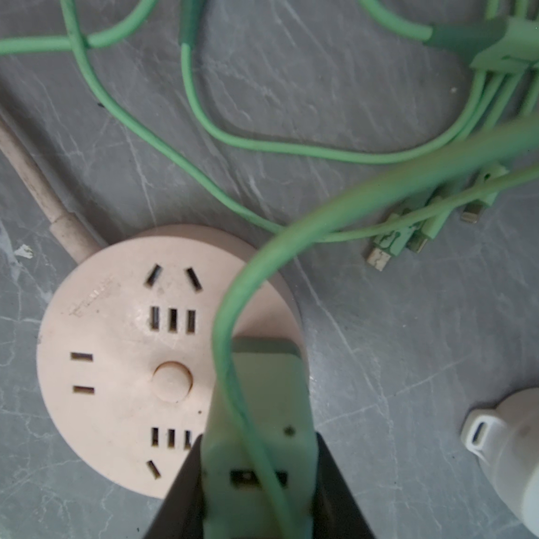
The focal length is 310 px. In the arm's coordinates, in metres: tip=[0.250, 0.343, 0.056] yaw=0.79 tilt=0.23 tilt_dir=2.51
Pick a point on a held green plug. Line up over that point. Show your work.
Held green plug: pixel (258, 401)
Spot straight below the gripper: (262, 450)
Offset right in the picture ≈ -0.001 m
Offset up in the picture ≈ 0.025 m
Picture right, in the arm's axes = (cos(yaw), sin(yaw)) = (cos(0.79), sin(0.79)) = (0.704, 0.710)
Picture up, in the arm's axes = (-sin(yaw), cos(yaw)) = (-0.710, 0.704)
Move = offset right × picture right + offset up × picture up = -0.001 × (0.704, 0.710) + 0.025 × (-0.710, 0.704) = (-0.018, 0.017) m
Target = tip + move = (0.250, 0.343) + (-0.018, 0.017) = (0.232, 0.360) m
Distance to move = √((-0.018)² + 0.017²) = 0.025 m
Lined up to begin with (within 0.02 m)? 0.025 ≥ 0.02, so no
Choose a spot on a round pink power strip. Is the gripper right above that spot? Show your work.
Round pink power strip: pixel (122, 377)
Spot straight below the gripper: (262, 450)
Offset right in the picture ≈ -0.052 m
Offset up in the picture ≈ 0.010 m
Picture right, in the arm's axes = (cos(yaw), sin(yaw)) = (cos(0.79), sin(0.79)) = (0.704, 0.710)
Picture up, in the arm's axes = (-sin(yaw), cos(yaw)) = (-0.710, 0.704)
Move = offset right × picture right + offset up × picture up = -0.052 × (0.704, 0.710) + 0.010 × (-0.710, 0.704) = (-0.044, -0.030) m
Target = tip + move = (0.250, 0.343) + (-0.044, -0.030) = (0.206, 0.313) m
Distance to move = √((-0.044)² + (-0.030)²) = 0.053 m
Lined up (within 0.02 m)? 0.053 ≥ 0.02, so no
